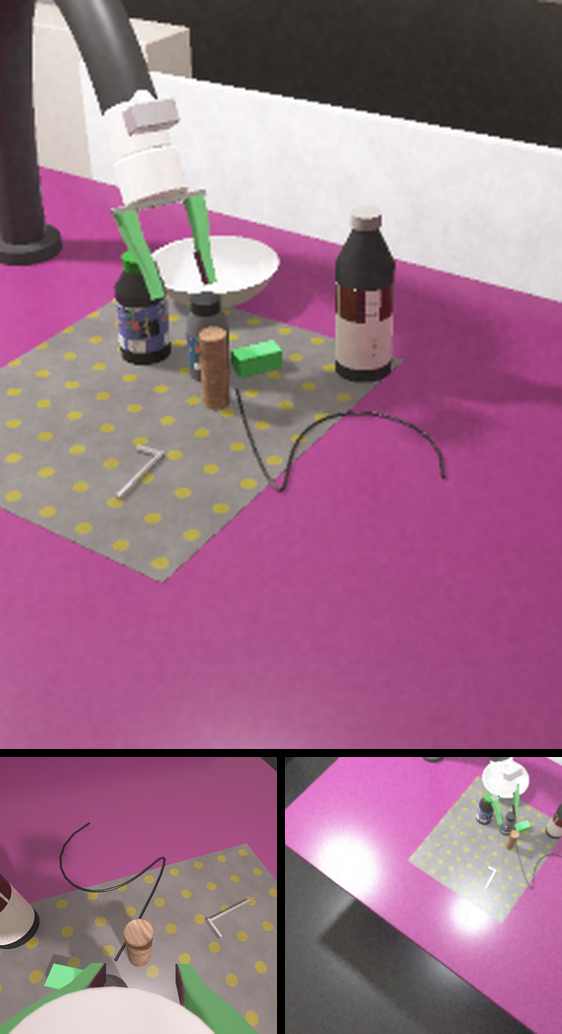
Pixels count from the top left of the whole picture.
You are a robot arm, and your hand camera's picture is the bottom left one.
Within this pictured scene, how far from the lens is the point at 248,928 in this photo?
0.890 feet

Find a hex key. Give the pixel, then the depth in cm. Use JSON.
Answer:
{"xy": [224, 914], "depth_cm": 27.6}

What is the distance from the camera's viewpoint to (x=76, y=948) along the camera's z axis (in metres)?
0.264

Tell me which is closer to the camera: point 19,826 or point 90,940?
point 90,940

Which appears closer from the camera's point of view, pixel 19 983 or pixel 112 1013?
pixel 112 1013

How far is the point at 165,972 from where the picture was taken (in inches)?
9.69

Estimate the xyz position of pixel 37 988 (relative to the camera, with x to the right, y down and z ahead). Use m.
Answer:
(-0.108, 0.100, 0.242)

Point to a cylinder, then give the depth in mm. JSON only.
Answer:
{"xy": [138, 941], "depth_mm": 185}

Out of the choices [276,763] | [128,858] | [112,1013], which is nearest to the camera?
[112,1013]

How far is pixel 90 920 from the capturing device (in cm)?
28.2

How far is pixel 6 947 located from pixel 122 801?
0.992 feet

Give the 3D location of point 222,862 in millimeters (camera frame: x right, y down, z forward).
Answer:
(132, -52, 328)

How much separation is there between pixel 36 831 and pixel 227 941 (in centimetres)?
33.9

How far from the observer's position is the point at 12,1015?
230mm

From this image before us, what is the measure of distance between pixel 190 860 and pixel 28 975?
0.858 feet

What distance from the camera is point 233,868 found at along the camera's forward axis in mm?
322

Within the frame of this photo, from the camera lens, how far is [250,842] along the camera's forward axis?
352 mm

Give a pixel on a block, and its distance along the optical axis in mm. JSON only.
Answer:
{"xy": [61, 975], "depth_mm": 226}

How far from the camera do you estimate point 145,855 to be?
13.32 inches

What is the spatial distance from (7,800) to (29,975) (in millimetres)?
325
